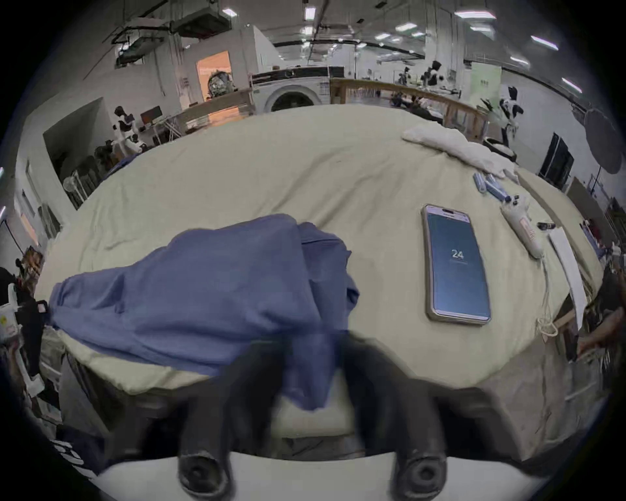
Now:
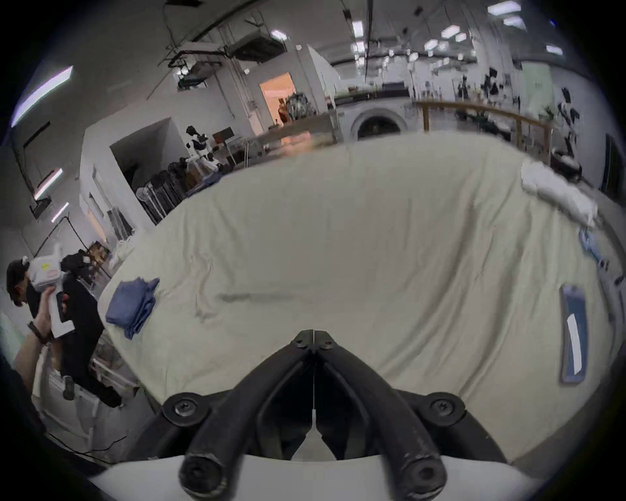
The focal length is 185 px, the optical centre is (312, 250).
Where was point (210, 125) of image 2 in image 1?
[139, 104]
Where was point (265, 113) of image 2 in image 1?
[196, 92]
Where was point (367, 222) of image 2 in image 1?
[217, 172]
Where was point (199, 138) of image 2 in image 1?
[126, 118]
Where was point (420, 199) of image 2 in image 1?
[274, 150]
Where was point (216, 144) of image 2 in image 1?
[143, 124]
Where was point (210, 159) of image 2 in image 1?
[135, 140]
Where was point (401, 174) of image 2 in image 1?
[272, 134]
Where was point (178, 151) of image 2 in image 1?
[105, 134]
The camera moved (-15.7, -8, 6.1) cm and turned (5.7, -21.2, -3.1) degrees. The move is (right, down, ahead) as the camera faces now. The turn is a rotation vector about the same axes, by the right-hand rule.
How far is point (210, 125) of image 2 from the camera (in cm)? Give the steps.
In image 1: (139, 104)
Lens distortion: too large to triangulate
Depth ≈ 425.6 cm
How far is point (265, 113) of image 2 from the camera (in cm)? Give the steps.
In image 1: (196, 92)
Lens distortion: too large to triangulate
Depth ≈ 514.8 cm
